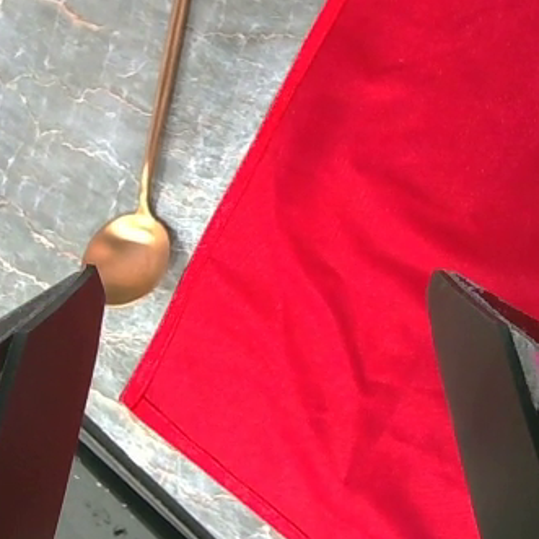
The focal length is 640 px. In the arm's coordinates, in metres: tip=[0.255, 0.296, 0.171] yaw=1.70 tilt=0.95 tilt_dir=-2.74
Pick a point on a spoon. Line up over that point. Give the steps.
Spoon: at (129, 253)
Going straight down, the gripper lands at: (386, 253)
Gap right in the image ≈ -0.124 m
Gap up in the image ≈ 0.000 m
Image right, in the arm's axes = (cos(yaw), sin(yaw)) = (cos(1.70), sin(1.70)) = (-0.129, 0.992)
Image up, in the arm's axes = (-sin(yaw), cos(yaw)) = (-0.992, -0.129)
Move = gap right · image right + gap up · image up = -0.124 · (-0.129, 0.992) + 0.000 · (-0.992, -0.129) = (0.016, -0.123) m
Target = tip + move = (0.255, 0.296) + (0.016, -0.123) = (0.271, 0.173) m
Length of the move = √(0.016² + (-0.123)²) = 0.124 m
Lined up to begin with (within 0.02 m)? 0.124 ≥ 0.02, so no
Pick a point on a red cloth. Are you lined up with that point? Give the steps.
Red cloth: at (533, 101)
Going straight down, the gripper lands at: (386, 253)
Gap right in the image ≈ 0.065 m
Gap up in the image ≈ 0.065 m
Image right, in the arm's axes = (cos(yaw), sin(yaw)) = (cos(1.70), sin(1.70)) = (-0.129, 0.992)
Image up, in the arm's axes = (-sin(yaw), cos(yaw)) = (-0.992, -0.129)
Move = gap right · image right + gap up · image up = 0.065 · (-0.129, 0.992) + 0.065 · (-0.992, -0.129) = (-0.073, 0.056) m
Target = tip + move = (0.255, 0.296) + (-0.073, 0.056) = (0.182, 0.352) m
Length of the move = √((-0.073)² + 0.056²) = 0.092 m
Lined up (within 0.02 m)? 0.092 ≥ 0.02, so no
